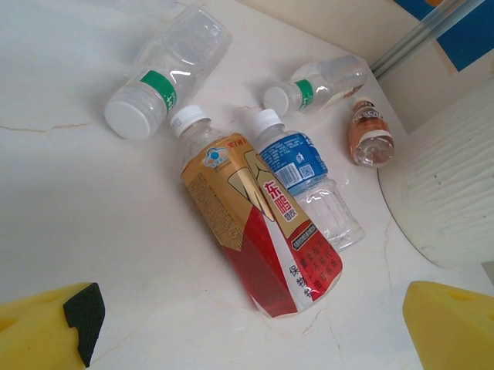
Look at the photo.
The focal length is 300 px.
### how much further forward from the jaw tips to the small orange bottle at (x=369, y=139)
33.5 cm

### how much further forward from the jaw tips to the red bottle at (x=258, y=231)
11.0 cm

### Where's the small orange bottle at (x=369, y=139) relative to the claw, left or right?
Right

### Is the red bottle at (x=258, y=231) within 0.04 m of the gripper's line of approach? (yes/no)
No

